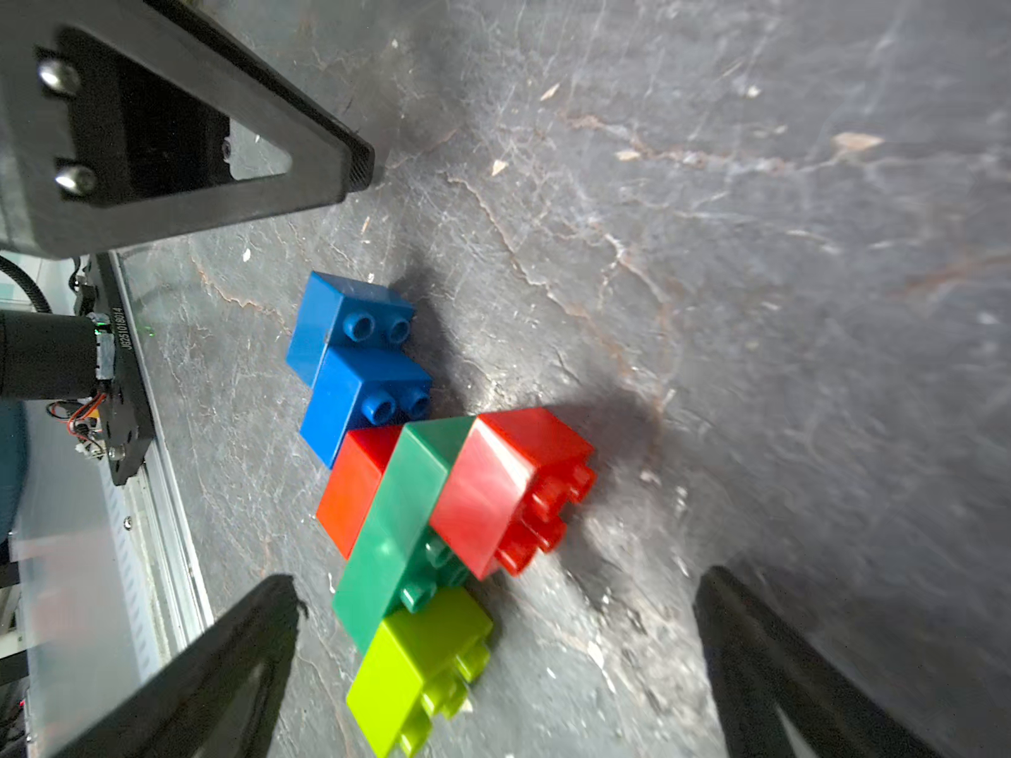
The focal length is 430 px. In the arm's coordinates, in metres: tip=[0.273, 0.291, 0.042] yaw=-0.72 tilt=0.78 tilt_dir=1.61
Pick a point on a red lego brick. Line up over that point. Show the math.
Red lego brick: pixel (520, 472)
Spot straight below the gripper: (557, 566)
Gap right in the picture ≈ 0.006 m (as if seen from straight overhead; perspective puts the point's pixel left of the landing spot)
Gap up in the picture ≈ 0.028 m
Picture right, in the arm's axes = (cos(yaw), sin(yaw)) = (cos(-0.72), sin(-0.72)) = (0.752, -0.659)
Picture up, in the arm's axes = (-sin(yaw), cos(yaw)) = (0.659, 0.752)
Move = gap right × picture right + gap up × picture up = 0.006 × (0.752, -0.659) + 0.028 × (0.659, 0.752) = (0.023, 0.017) m
Goal = tip + move = (0.273, 0.291) + (0.023, 0.017) = (0.296, 0.308) m
Distance to move = √(0.023² + 0.017²) = 0.029 m
Lined up before moving (within 0.02 m)? 0.029 ≥ 0.02, so no
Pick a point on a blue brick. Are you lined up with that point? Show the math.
Blue brick: pixel (351, 311)
Spot straight below the gripper: (557, 566)
Gap right in the picture ≈ -0.059 m
Gap up in the picture ≈ 0.069 m
Picture right, in the arm's axes = (cos(yaw), sin(yaw)) = (cos(-0.72), sin(-0.72)) = (0.752, -0.659)
Picture up, in the arm's axes = (-sin(yaw), cos(yaw)) = (0.659, 0.752)
Move = gap right × picture right + gap up × picture up = -0.059 × (0.752, -0.659) + 0.069 × (0.659, 0.752) = (0.001, 0.091) m
Goal = tip + move = (0.273, 0.291) + (0.001, 0.091) = (0.274, 0.382) m
Distance to move = √(0.001² + 0.091²) = 0.091 m
Lined up (within 0.02 m)? 0.091 ≥ 0.02, so no
